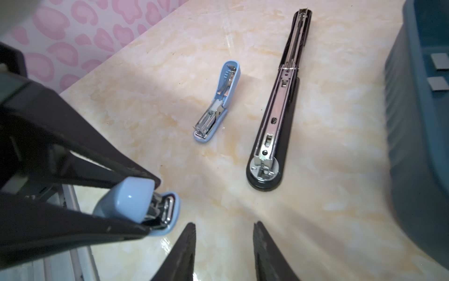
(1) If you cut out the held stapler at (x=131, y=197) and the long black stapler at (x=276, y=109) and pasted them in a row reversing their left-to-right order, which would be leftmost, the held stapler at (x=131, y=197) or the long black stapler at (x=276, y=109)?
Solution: the long black stapler
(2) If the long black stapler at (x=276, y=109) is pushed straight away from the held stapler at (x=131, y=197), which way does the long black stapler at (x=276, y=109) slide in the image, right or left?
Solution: right
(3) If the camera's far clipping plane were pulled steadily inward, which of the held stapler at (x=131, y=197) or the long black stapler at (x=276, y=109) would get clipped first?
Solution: the long black stapler
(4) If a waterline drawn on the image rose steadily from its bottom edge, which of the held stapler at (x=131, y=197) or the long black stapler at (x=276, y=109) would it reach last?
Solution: the long black stapler
